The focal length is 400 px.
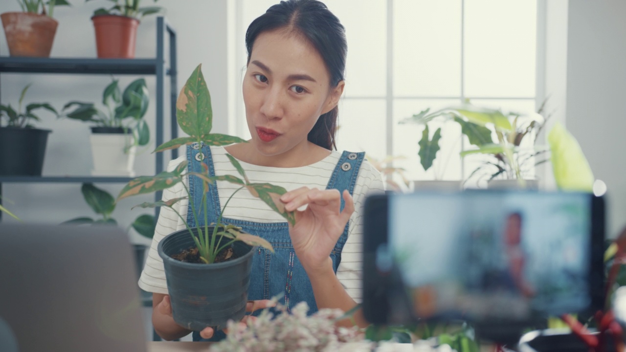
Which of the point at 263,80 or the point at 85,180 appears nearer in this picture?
the point at 263,80

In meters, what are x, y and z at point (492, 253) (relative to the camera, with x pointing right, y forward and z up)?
(0.18, 0.40, -0.08)

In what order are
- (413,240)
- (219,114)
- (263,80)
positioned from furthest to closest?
(219,114)
(263,80)
(413,240)

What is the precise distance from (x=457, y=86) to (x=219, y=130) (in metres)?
1.43

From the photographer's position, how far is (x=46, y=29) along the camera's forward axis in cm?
178

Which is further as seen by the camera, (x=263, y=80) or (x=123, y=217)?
(x=123, y=217)

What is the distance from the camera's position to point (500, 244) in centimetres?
40

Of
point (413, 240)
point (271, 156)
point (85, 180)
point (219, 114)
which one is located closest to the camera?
point (413, 240)

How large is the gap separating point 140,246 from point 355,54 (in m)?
1.59

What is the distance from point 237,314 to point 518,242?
13.0 inches

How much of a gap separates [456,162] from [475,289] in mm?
2155

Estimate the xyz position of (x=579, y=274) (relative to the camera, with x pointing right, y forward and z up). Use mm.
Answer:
(277, 421, -102)

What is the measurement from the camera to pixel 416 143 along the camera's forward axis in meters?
2.45

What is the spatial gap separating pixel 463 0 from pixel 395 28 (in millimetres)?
425

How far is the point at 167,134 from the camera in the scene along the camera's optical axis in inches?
82.3

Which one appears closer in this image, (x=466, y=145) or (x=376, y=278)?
(x=376, y=278)

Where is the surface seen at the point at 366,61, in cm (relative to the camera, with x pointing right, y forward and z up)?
(32, 245, 69)

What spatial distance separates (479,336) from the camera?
415 mm

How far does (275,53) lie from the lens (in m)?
0.87

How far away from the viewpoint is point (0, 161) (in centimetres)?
171

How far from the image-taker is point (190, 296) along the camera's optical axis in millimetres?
461

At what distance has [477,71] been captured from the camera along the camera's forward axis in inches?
95.7

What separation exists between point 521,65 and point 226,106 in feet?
5.79
